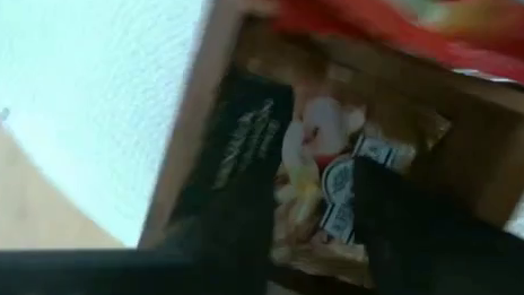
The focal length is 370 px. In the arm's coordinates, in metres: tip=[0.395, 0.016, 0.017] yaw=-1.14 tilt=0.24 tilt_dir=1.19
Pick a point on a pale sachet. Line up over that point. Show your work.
Pale sachet: pixel (324, 172)
Going straight down, the gripper lands at: (310, 166)
Gap right in the picture ≈ 0.005 m
Gap up in the picture ≈ 0.003 m
Picture right, in the arm's axes = (cos(yaw), sin(yaw)) = (cos(-1.14), sin(-1.14)) = (0.418, -0.909)
Picture up, in the arm's axes = (-sin(yaw), cos(yaw)) = (0.909, 0.418)
Move = gap right * picture right + gap up * picture up = 0.005 * (0.418, -0.909) + 0.003 * (0.909, 0.418) = (0.005, -0.003) m
Goal = tip + move = (0.395, 0.016) + (0.005, -0.003) = (0.400, 0.013) m
Distance to move = sqrt(0.005^2 + (-0.003)^2) = 0.006 m
Lined up already (within 0.02 m)? 0.006 < 0.02, so yes
